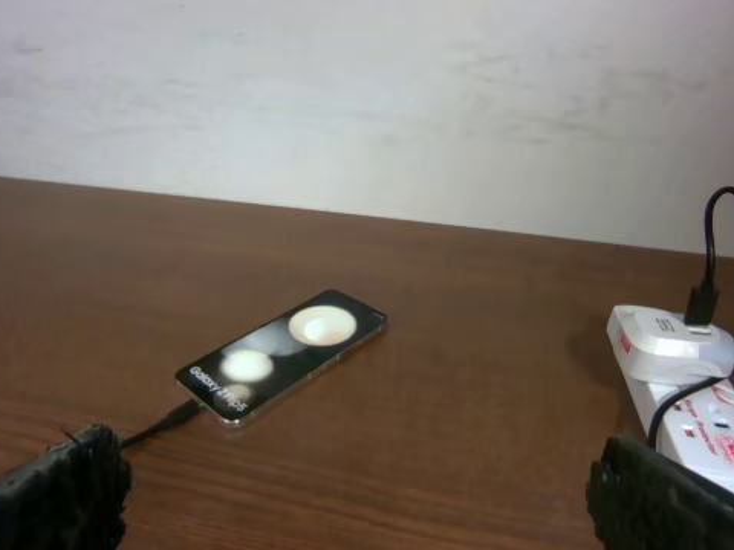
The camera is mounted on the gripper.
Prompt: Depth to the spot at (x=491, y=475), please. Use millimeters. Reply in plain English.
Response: In this image, the depth of the spot at (x=491, y=475) is roughly 296 millimeters.

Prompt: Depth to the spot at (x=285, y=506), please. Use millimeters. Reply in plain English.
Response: In this image, the depth of the spot at (x=285, y=506) is roughly 272 millimeters.

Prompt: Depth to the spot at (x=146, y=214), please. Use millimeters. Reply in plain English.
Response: In this image, the depth of the spot at (x=146, y=214) is roughly 606 millimeters.

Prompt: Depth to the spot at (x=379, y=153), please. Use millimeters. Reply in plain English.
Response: In this image, the depth of the spot at (x=379, y=153) is roughly 594 millimeters.

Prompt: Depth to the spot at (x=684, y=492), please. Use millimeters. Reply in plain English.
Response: In this image, the depth of the spot at (x=684, y=492) is roughly 71 millimeters.

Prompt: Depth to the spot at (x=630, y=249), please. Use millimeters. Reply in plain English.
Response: In this image, the depth of the spot at (x=630, y=249) is roughly 585 millimeters.

